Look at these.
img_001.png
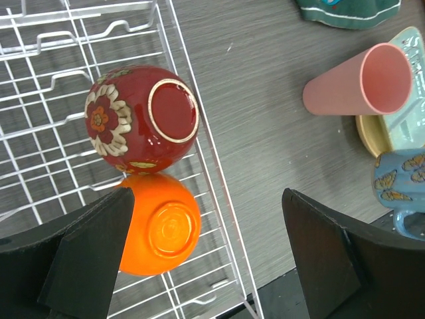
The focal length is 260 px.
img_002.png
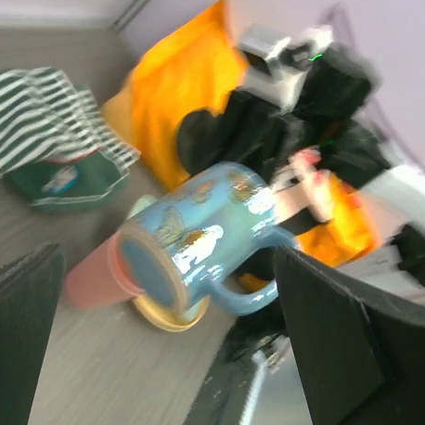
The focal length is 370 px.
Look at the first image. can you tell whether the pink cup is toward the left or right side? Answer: right
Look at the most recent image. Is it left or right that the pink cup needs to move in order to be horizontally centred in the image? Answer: right
